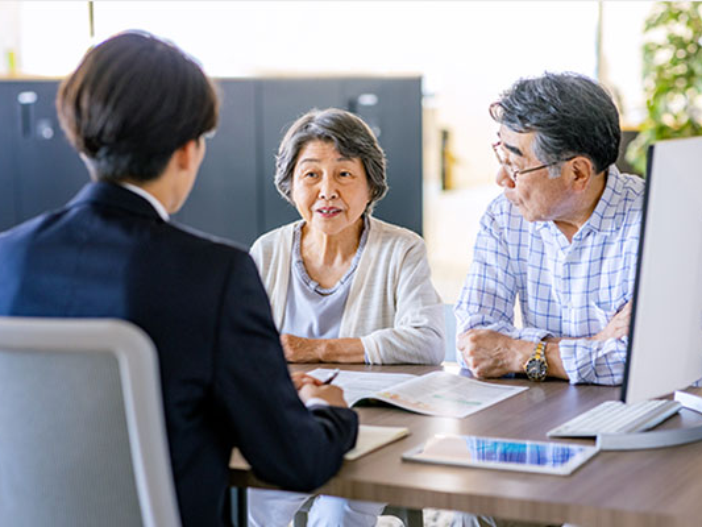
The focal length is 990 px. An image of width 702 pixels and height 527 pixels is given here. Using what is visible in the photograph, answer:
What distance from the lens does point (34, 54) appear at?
770cm

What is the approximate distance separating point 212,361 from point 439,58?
7.64 meters

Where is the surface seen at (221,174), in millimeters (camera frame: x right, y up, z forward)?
(-845, 582, 6452)

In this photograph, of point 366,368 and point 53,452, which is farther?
point 366,368

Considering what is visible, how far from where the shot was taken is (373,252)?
2.42 metres

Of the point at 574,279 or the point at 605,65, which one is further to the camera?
the point at 605,65

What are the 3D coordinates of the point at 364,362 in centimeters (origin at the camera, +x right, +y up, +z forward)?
(3, -22, 216)

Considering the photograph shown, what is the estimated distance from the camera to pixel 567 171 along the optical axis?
214cm

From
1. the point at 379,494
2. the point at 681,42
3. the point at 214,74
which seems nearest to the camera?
the point at 379,494

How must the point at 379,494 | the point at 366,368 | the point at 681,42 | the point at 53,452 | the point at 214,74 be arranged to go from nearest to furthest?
1. the point at 53,452
2. the point at 379,494
3. the point at 366,368
4. the point at 681,42
5. the point at 214,74

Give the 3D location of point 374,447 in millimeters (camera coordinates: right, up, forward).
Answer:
(35, -274, 1473)

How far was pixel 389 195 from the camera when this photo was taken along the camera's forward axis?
629cm

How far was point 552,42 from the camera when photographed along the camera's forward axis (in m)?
7.88

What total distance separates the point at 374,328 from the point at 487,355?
45 centimetres

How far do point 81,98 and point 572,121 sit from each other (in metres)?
1.17

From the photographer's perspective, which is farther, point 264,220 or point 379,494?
point 264,220

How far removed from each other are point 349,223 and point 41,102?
15.2ft

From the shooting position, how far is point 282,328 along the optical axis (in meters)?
2.43

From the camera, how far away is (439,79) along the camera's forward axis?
923 centimetres

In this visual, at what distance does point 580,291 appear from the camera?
2.14 meters

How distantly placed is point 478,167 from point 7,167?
5468mm

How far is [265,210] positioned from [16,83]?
6.08 ft

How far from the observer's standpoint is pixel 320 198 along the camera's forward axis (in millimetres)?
2431
